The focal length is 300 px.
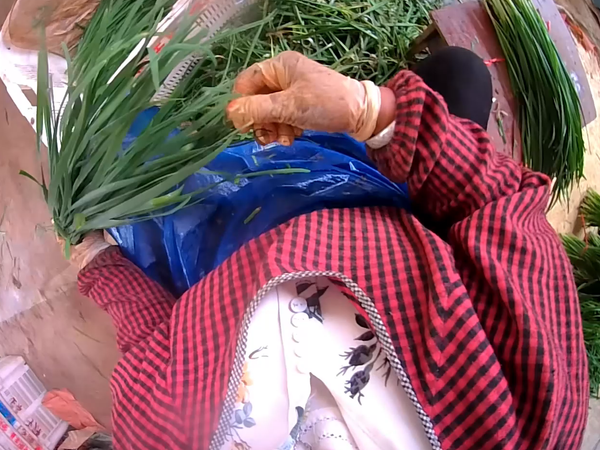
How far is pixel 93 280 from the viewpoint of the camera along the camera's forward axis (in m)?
0.344

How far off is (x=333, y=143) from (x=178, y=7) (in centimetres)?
33.2

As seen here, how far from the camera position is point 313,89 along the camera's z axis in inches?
8.31

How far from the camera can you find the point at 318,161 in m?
0.420

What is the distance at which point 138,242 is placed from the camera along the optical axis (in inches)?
14.45

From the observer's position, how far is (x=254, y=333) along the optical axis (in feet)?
0.696

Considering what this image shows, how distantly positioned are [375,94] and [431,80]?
0.216m

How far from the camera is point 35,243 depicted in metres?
0.869

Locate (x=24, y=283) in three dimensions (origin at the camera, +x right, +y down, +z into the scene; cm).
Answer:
(-128.7, 30.7, 93.8)

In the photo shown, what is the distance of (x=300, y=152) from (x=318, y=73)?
9.12 inches

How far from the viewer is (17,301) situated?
970 millimetres

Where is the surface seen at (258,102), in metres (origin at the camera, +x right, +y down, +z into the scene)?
(-0.030, -0.096, 0.218)

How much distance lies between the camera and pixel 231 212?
0.396 meters

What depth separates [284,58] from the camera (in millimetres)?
213

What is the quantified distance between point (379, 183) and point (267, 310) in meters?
0.228

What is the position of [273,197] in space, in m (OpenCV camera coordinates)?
(-0.033, -0.034, 0.368)

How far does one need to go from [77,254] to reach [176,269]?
17.7 centimetres

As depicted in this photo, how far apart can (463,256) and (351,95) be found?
6.06 inches
